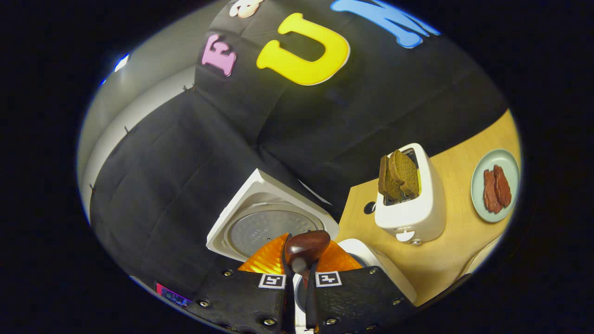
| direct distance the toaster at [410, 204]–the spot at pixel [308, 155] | 18.9 inches |
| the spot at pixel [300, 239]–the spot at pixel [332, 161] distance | 21.5 inches |
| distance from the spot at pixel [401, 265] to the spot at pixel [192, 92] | 50.1 inches |
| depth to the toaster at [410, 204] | 7.7 inches |
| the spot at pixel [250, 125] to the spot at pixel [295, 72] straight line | 13.6 inches |
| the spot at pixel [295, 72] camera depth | 16.5 inches |
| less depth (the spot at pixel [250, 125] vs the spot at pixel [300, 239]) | the spot at pixel [300, 239] |
